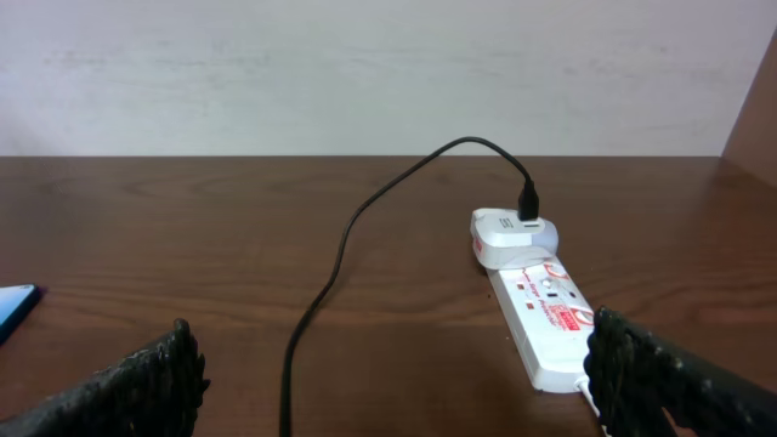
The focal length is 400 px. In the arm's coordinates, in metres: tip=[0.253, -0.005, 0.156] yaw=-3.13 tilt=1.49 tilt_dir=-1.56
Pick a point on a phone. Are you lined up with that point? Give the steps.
Phone: pixel (20, 296)
Spot straight below the gripper: below the image
Error right in the image ~ -0.309 m
Error up in the image ~ 0.188 m
Image right, in the arm's axes = (cos(yaw), sin(yaw)) = (cos(-3.13), sin(-3.13)) = (-1.000, -0.012)
Image up, in the arm's axes = (-sin(yaw), cos(yaw)) = (0.012, -1.000)
Move = error right * image right + error up * image up = -0.309 * (-1.000, -0.012) + 0.188 * (0.012, -1.000) = (0.311, -0.184) m
Target = tip + move = (0.253, -0.005) + (0.311, -0.184) = (0.564, -0.189) m
Distance to move = sqrt(0.311**2 + (-0.184)**2) = 0.361 m
Lined up (within 0.02 m)? 0.361 >= 0.02, so no
